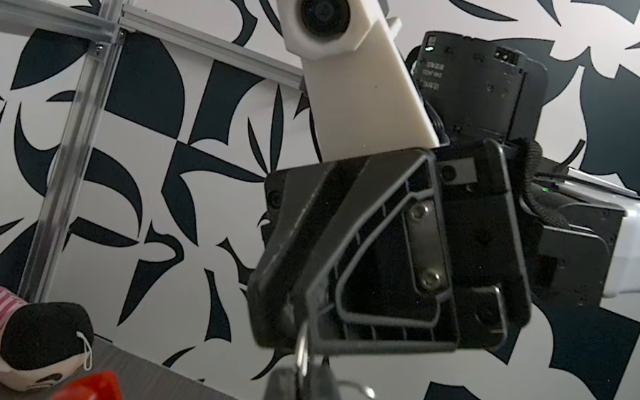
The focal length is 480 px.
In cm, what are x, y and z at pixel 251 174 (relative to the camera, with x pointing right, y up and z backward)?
(-10.9, 4.1, -75.6)

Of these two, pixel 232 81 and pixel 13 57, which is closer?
pixel 13 57

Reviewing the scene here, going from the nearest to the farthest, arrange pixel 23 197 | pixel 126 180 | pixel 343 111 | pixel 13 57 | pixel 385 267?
pixel 385 267
pixel 343 111
pixel 13 57
pixel 23 197
pixel 126 180

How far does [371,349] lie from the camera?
0.489 ft

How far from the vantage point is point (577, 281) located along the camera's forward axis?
0.277 m

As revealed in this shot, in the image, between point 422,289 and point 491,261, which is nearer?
point 422,289

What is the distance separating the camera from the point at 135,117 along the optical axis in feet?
2.445

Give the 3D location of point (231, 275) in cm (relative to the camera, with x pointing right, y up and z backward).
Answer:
(-14.3, -10.8, -78.8)

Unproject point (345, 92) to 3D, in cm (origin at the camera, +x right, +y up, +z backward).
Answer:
(1.0, 4.0, -18.6)

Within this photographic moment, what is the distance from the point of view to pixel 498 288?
19.0cm

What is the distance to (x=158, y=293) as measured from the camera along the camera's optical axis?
0.798 m

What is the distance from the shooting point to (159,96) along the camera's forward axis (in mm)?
738

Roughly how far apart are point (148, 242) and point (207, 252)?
0.321 feet

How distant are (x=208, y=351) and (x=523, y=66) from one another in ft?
2.293

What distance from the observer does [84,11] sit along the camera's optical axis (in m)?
0.648

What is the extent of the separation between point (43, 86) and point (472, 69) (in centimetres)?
60.6

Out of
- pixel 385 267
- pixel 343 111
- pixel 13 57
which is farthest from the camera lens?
pixel 13 57

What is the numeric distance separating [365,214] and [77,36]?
62.6 cm

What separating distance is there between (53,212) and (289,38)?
708 millimetres

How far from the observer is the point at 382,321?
0.154 meters

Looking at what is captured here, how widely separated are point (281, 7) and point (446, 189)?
0.308 feet

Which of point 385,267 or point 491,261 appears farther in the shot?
point 491,261

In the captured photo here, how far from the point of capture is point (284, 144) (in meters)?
0.746
